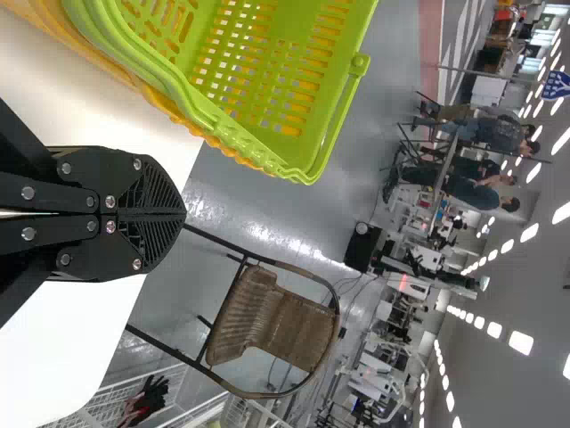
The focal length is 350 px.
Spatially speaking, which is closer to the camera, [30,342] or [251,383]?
[30,342]

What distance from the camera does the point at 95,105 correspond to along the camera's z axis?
1.206 feet

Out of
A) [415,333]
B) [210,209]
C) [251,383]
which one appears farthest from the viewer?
[415,333]

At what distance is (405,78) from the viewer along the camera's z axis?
4.291 metres

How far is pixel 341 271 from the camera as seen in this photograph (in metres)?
4.511

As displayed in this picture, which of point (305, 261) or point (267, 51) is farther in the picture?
point (305, 261)

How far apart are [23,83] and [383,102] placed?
12.595 ft

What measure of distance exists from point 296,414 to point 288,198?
398.6 centimetres

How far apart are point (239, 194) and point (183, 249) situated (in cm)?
43.9

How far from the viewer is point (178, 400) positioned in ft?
6.780

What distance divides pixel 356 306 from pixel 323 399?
1.964m

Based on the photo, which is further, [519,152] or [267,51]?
[519,152]

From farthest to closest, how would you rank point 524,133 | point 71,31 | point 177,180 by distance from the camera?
point 524,133
point 177,180
point 71,31

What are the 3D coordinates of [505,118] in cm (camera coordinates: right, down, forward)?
(305.7, -132.8, 491.4)

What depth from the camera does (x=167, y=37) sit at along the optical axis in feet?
1.234

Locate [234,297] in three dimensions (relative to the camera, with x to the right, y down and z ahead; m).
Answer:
(-0.214, 0.338, 1.388)

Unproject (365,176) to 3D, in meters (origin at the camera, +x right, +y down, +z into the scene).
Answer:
(0.891, -0.407, 4.088)

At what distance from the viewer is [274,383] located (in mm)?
3799

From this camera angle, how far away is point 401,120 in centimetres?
479.8

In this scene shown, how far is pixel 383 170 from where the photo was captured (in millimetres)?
4754

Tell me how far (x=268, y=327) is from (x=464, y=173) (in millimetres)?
5405

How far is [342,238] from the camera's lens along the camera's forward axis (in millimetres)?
4052

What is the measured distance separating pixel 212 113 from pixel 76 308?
1.169 ft
